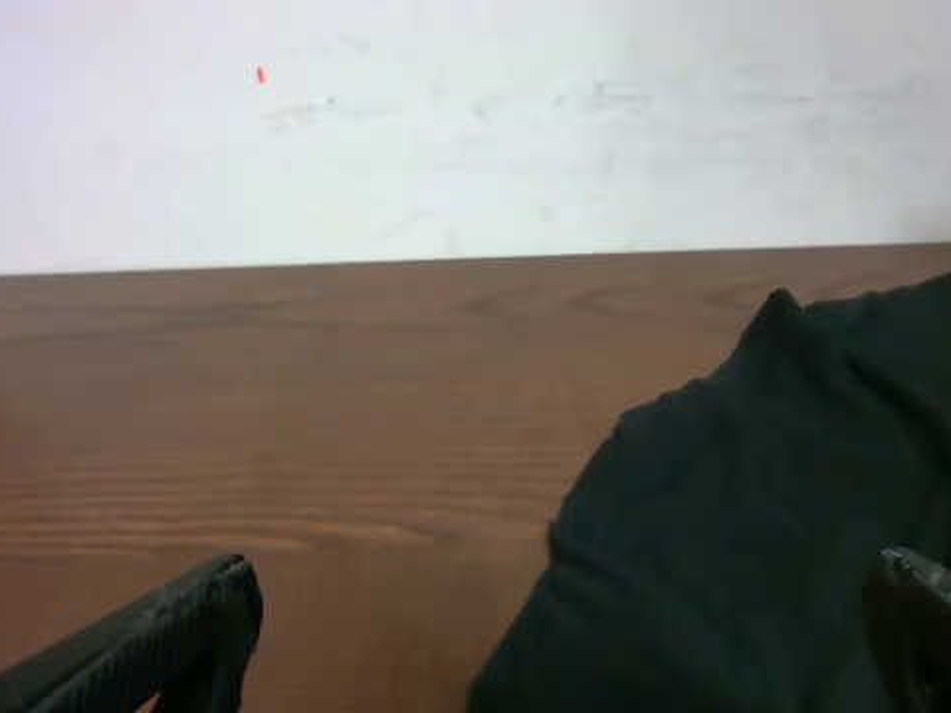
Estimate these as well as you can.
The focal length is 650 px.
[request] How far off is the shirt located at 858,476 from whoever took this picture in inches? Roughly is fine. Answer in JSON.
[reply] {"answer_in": 14}
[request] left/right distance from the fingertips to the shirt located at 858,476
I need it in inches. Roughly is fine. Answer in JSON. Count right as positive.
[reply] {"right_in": 6}
